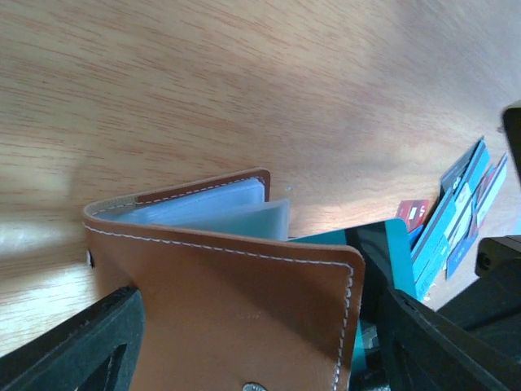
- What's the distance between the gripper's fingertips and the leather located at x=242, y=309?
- That's about 0.6 in.
